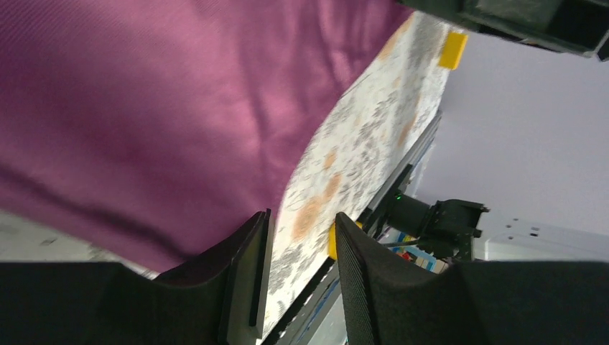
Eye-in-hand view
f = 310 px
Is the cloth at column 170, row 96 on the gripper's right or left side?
Should be left.
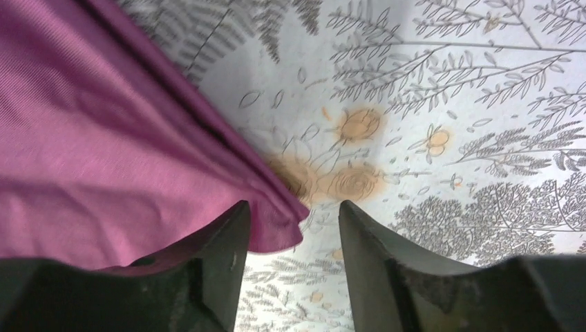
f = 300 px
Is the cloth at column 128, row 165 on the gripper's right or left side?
Should be left.
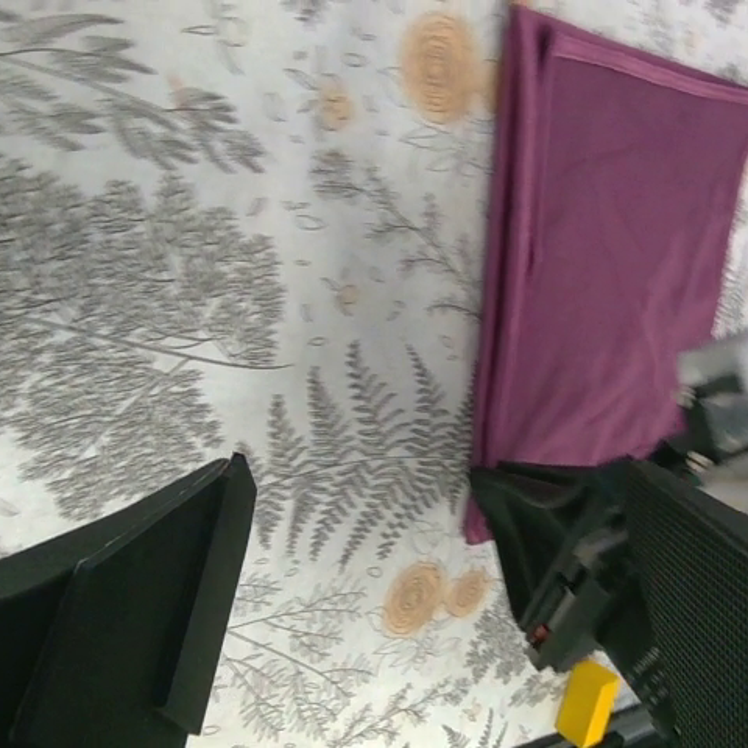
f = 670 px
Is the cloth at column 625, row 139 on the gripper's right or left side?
Should be right.
